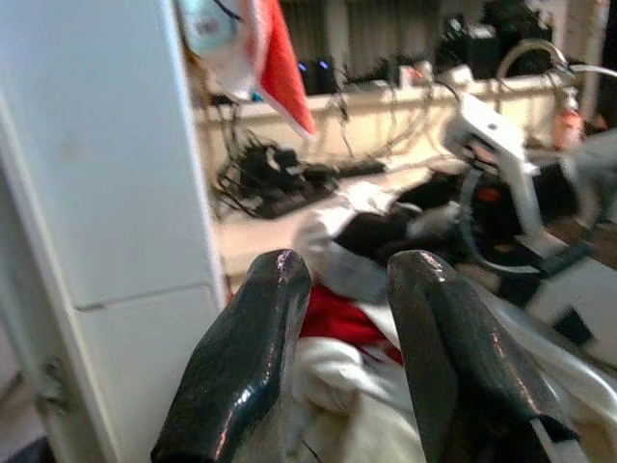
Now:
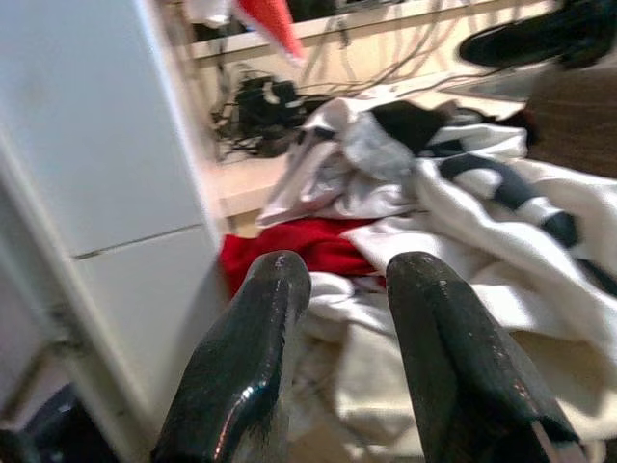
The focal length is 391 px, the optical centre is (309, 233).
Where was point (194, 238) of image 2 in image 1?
[197, 297]
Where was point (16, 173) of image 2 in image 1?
[36, 221]
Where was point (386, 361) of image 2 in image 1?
[396, 435]
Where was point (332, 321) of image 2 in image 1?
[339, 390]
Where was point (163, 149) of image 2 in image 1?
[181, 207]
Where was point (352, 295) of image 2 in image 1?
[361, 364]
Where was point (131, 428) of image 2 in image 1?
out of view
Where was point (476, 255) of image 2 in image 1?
hidden
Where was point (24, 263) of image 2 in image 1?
[25, 312]
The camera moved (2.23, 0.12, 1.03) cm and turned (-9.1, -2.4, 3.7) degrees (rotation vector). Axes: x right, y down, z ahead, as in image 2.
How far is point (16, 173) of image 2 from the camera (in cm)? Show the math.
In image 1: (36, 221)
Lens distortion: small
Corrected for the turn = (36, 221) rotated by (9.1, 2.4, -3.7) degrees = (54, 176)
Disparity in x = 54 − 16 = 38 px
Pixels from centre = 54 − 309 = -255 px
Depth = (focal length × move right − pixels from centre × move ahead) / disparity = (391 × 2.23 − (-255) × 1.03) / 38 = (871.93 − (-262.65)) / 38 = 1134.58 / 38 = 29.9 cm
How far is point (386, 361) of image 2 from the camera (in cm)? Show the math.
In image 1: (396, 435)
Lens distortion: small
Corrected for the turn = (396, 435) rotated by (9.1, 2.4, -3.7) degrees = (417, 357)
Disparity in x = 417 − 386 = 31 px
Pixels from centre = 417 − 309 = 108 px
Depth = (focal length × move right − pixels from centre × move ahead) / disparity = (391 × 2.23 − 108 × 1.03) / 31 = (871.93 − 111.24) / 31 = 760.69 / 31 = 24.5 cm
